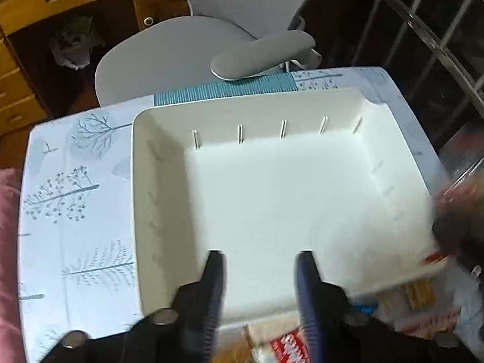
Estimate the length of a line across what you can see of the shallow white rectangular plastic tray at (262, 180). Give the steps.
Actual span ~ 25.4 cm
Opposite edges: (265, 94), (293, 310)
Span in pixels = sqrt((293 - 265)**2 + (310 - 94)**2) = 218 px
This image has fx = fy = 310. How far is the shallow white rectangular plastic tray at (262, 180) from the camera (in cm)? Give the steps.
Distance from the camera = focal length * actual span / span in pixels = 310 * 25.4 / 218 = 36.1 cm
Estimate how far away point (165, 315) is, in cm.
7.7
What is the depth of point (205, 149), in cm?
40.9
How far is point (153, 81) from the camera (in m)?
0.714
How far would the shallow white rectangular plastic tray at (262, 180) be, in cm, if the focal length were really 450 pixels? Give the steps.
Distance from the camera = focal length * actual span / span in pixels = 450 * 25.4 / 218 = 52.4 cm
